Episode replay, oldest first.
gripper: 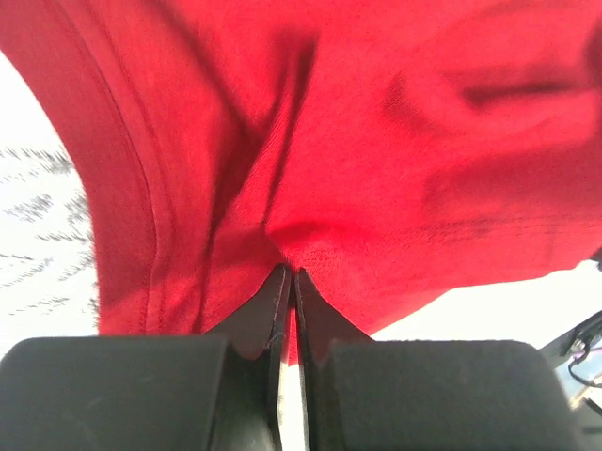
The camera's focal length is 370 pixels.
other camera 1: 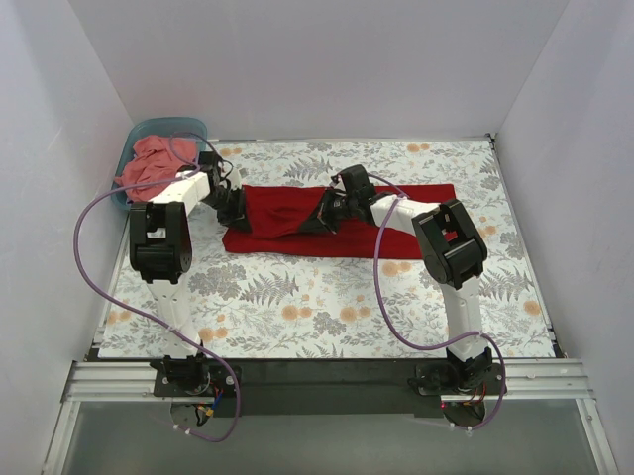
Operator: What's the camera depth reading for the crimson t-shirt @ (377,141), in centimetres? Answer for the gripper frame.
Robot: 14
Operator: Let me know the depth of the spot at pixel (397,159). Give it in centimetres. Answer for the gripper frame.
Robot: 15
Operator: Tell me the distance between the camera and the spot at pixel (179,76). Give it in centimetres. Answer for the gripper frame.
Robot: 11
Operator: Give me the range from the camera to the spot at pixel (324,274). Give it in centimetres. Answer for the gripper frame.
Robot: 15
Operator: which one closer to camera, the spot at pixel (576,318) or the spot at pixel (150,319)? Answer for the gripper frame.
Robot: spot at pixel (150,319)
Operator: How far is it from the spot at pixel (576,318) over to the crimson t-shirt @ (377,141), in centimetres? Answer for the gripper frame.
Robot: 50
